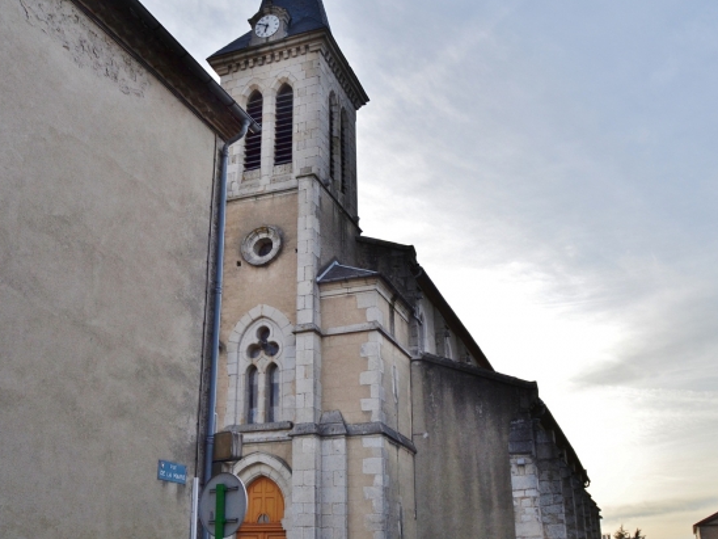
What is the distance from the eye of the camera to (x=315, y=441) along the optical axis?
578 inches

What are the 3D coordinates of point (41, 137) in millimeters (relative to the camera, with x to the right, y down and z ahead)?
(-2826, -1177, 6289)

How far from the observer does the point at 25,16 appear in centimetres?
636

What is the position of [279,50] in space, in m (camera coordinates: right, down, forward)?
(-2.11, -5.83, 19.15)

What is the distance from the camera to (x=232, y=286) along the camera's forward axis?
56.0 feet

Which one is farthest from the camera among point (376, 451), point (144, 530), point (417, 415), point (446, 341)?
point (446, 341)

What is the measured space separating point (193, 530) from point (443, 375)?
34.8ft

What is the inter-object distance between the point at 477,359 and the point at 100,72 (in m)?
23.5

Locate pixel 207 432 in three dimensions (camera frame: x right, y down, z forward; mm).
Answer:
(-1692, 1818, 7989)

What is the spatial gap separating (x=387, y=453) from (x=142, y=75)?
953 centimetres

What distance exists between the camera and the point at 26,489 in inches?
217

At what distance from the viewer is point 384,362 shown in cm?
1577

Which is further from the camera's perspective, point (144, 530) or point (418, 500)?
point (418, 500)

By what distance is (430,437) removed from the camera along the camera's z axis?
1680 centimetres

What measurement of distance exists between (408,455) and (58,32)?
12.2 meters

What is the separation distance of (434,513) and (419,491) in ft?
1.86

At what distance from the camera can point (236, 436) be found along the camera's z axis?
7870 millimetres

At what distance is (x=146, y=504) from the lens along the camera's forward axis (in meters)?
6.85

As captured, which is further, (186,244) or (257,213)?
(257,213)

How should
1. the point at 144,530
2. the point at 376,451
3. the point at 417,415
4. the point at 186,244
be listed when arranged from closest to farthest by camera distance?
1. the point at 144,530
2. the point at 186,244
3. the point at 376,451
4. the point at 417,415

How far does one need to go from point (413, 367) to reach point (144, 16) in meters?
11.8

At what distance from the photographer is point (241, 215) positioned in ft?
58.2
